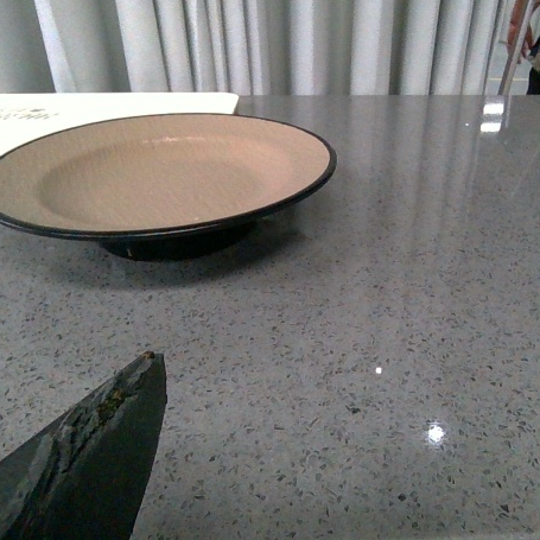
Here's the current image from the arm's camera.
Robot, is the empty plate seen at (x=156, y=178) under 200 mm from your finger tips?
no
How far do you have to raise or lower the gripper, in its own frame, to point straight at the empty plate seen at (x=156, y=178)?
down: 58 mm
